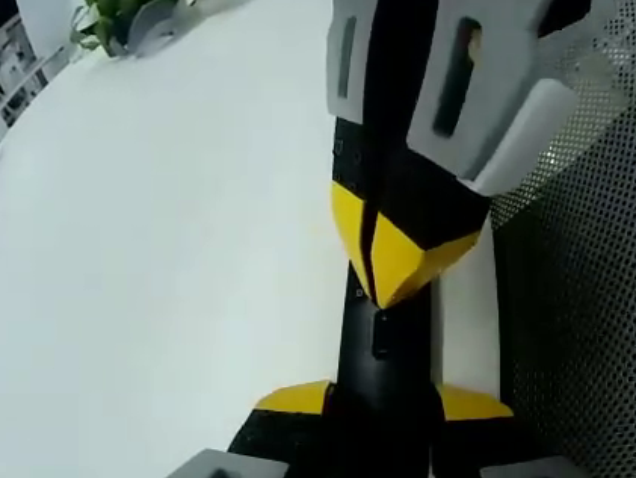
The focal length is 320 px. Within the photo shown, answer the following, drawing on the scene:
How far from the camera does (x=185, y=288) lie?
168 millimetres

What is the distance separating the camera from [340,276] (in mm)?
155

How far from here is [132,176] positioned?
0.235 m

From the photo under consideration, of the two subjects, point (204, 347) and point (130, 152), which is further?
point (130, 152)

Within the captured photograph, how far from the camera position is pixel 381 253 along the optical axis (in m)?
0.098

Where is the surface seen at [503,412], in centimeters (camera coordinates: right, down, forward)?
(5.0, 5.1, 7.0)

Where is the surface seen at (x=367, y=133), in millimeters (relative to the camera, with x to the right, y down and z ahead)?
(14, -32, 92)

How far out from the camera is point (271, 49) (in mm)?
315

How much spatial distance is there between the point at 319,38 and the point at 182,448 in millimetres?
382

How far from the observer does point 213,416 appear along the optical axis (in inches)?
5.08

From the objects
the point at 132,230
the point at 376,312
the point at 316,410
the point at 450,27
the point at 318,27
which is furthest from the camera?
the point at 318,27

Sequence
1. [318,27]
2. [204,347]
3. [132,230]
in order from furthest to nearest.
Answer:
1. [318,27]
2. [132,230]
3. [204,347]

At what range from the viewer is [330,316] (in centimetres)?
14.6

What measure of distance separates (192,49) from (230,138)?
0.267 meters

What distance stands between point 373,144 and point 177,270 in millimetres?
139

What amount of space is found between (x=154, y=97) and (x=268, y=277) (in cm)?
28.4

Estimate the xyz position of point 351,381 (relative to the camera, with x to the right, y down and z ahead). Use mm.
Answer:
(11, 57, 119)

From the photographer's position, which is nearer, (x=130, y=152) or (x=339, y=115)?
(x=339, y=115)

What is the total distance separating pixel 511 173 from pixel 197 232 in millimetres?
174

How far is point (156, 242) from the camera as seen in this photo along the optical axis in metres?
0.190

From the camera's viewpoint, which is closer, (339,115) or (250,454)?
(250,454)

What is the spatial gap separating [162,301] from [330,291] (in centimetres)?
9.8

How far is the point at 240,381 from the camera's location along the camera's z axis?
0.136 metres
